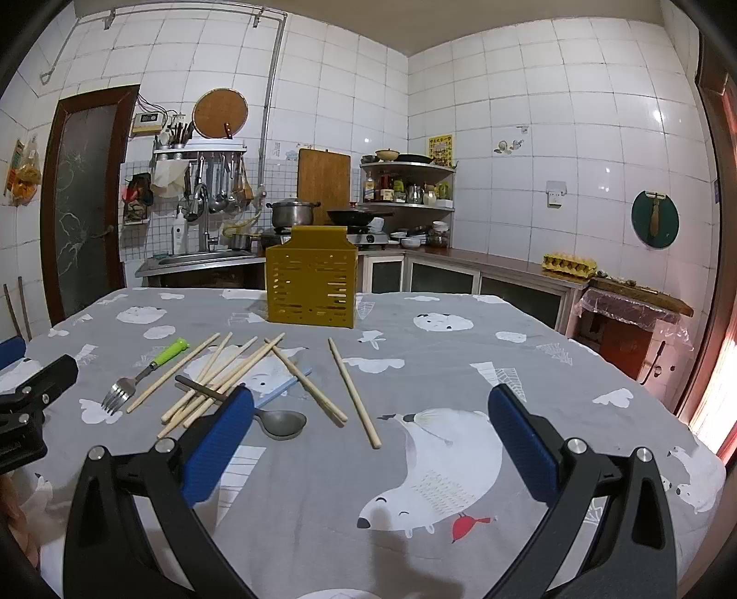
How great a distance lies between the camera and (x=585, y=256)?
1.373m

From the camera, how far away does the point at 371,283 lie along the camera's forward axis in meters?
1.703

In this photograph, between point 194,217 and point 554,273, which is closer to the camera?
point 554,273

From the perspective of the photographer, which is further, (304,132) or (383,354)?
(304,132)

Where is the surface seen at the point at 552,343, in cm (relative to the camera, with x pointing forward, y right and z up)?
(41.6, 31.8, -7.1)

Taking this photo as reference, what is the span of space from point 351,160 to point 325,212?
0.506 meters

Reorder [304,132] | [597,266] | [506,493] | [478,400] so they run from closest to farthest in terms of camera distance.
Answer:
[506,493]
[478,400]
[597,266]
[304,132]

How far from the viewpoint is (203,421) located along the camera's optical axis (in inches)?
2.97

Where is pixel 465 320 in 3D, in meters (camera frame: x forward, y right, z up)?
(0.528, 0.186, -0.034)

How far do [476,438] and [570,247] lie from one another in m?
1.758

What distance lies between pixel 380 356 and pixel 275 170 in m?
1.754

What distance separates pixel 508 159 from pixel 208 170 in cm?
198.6

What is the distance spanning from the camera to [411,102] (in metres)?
2.196

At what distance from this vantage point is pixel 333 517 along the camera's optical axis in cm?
14.6

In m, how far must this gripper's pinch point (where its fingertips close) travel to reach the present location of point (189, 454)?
0.087

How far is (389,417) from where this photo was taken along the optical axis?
25.5 cm

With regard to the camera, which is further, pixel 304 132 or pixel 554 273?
pixel 304 132

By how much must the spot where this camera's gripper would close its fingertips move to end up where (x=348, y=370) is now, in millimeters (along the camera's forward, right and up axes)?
(209, -26, -46)

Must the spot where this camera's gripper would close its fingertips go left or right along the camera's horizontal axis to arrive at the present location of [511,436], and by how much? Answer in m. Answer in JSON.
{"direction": "right", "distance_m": 0.048}

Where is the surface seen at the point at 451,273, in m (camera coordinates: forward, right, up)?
(1.568, 0.466, 0.164)

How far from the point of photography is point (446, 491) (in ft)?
0.551

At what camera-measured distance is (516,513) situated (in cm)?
13.7

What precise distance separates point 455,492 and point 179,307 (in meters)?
0.589

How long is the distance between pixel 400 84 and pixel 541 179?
64.22 inches

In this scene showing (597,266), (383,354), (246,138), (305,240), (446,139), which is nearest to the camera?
(383,354)

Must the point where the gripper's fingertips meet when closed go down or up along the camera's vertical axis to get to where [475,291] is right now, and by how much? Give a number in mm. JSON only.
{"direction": "up", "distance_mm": 97}

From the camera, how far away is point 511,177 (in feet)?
5.489
